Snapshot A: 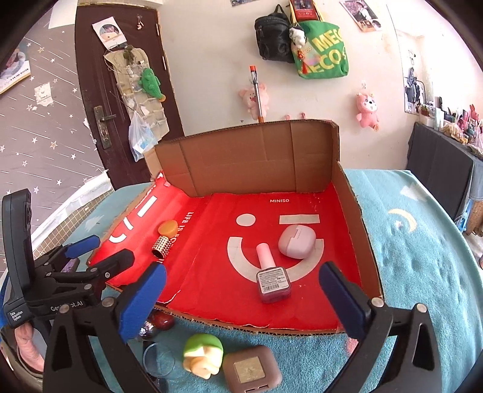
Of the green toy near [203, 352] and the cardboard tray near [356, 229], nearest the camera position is the green toy.
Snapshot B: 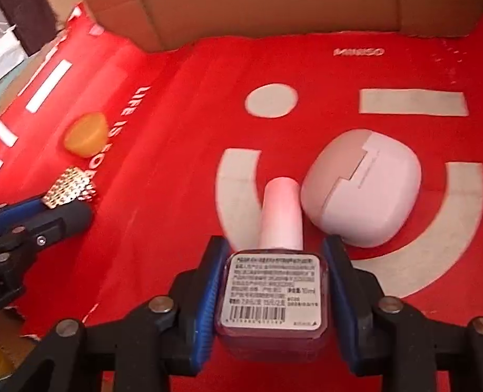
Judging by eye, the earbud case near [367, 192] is 11.7 centimetres from the camera.
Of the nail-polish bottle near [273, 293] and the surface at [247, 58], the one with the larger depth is the surface at [247, 58].
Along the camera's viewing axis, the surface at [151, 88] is 24.4 centimetres out.
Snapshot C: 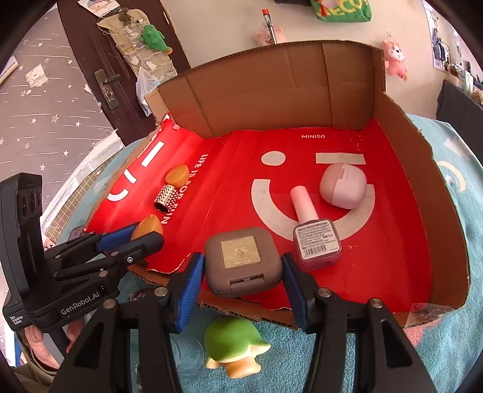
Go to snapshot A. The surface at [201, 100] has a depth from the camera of 121.6 centimetres.
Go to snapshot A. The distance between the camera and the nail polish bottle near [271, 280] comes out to 18.5 centimetres.
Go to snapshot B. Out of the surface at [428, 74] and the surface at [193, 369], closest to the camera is the surface at [193, 369].
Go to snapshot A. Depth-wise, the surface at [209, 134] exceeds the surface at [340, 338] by 17.7 centimetres.
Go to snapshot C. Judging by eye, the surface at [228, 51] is 91.2 centimetres from the camera.
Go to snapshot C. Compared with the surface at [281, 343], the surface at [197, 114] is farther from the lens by 18.4 centimetres.
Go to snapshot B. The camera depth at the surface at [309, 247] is 13.4 centimetres.
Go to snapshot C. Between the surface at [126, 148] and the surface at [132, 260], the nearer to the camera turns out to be the surface at [132, 260].
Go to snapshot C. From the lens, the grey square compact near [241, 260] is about 11.0 centimetres away.
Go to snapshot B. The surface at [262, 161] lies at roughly 16.8 centimetres from the camera.
